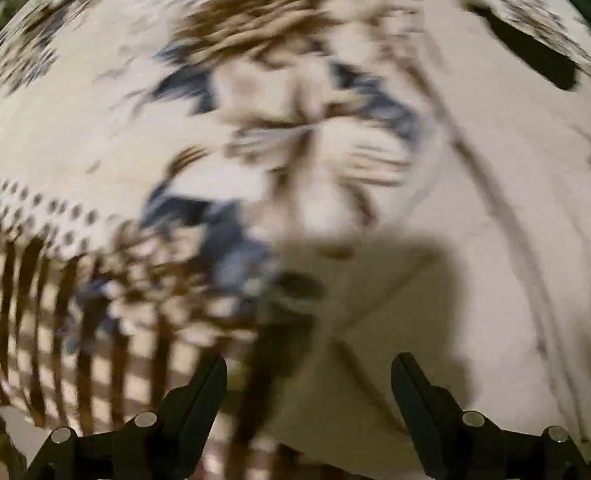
As seen in the photo, which lies farther from the camera: the spot at pixel x=214, y=53 or the flower-and-check patterned cloth at x=126, y=173? Tell me briefly.
=> I think the spot at pixel x=214, y=53.
What depth does the camera see the spot at pixel x=398, y=208 at? Tell me briefly.
=> About 17.2 centimeters from the camera.
Which is the more faraway one, the spot at pixel x=106, y=209 or the spot at pixel x=380, y=441? Tell me briefly.
=> The spot at pixel x=106, y=209 is farther.
camera to the spot at pixel x=80, y=268 distance pls
Tell me briefly.
=> Roughly 16.5 centimeters.
Depth of the spot at pixel x=190, y=391 from the viewer? Tell me briefly.
=> I'd estimate 8.4 centimeters.
What's the distance from my viewpoint to the spot at pixel x=279, y=332? Tell me briefly.
=> About 15.6 centimeters from the camera.
